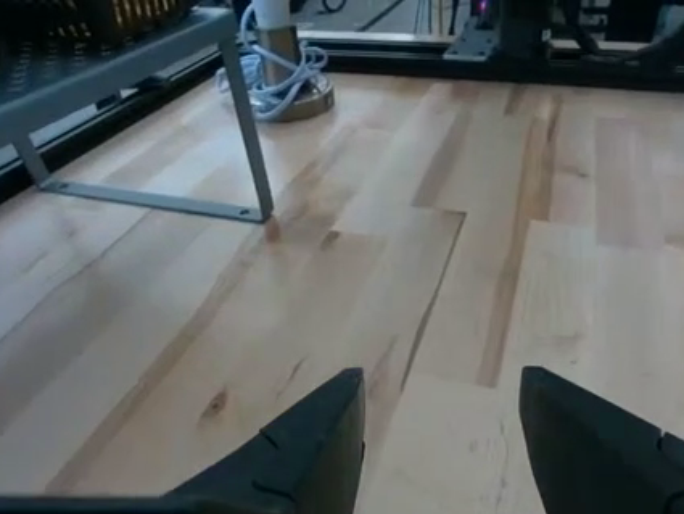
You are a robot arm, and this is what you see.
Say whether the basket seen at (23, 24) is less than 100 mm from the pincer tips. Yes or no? No.
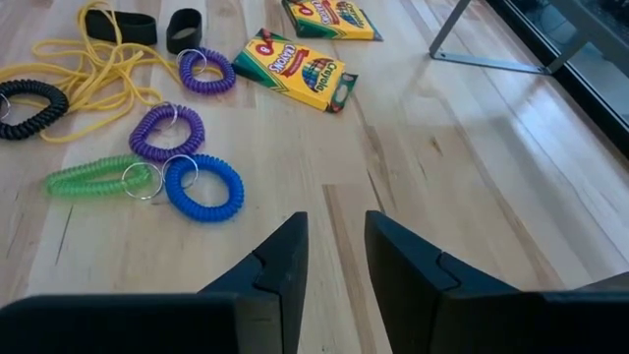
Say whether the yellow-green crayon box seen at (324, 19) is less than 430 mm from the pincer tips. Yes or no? Yes.
